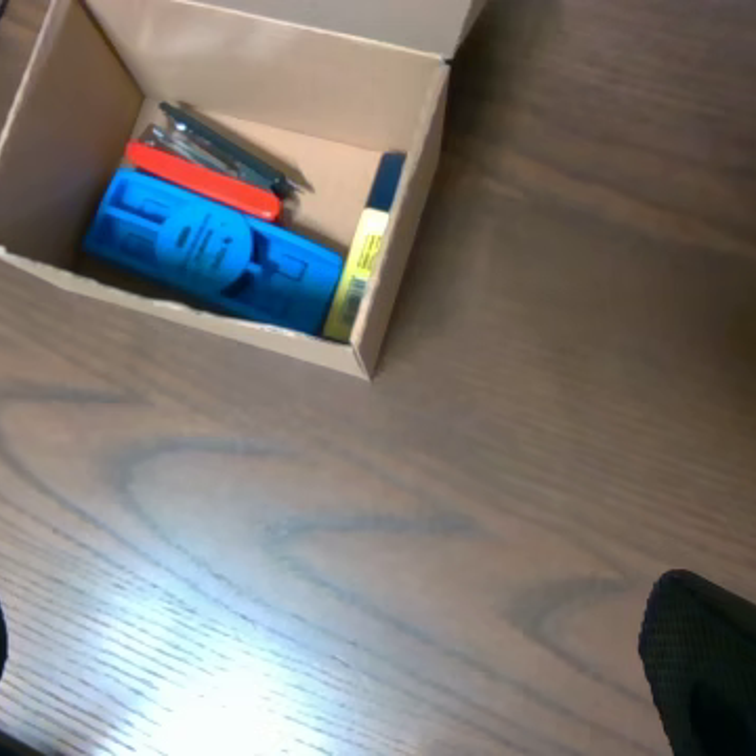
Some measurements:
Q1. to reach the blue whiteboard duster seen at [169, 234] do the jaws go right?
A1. no

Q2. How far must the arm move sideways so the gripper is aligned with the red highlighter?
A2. left: 0.071m

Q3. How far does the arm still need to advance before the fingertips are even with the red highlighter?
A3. 0.322m

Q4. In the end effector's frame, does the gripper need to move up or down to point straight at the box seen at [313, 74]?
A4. up

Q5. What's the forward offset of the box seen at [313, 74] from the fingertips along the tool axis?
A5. 0.298m

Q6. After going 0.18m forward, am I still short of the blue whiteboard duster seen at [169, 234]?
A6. yes

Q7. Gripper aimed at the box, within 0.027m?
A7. no

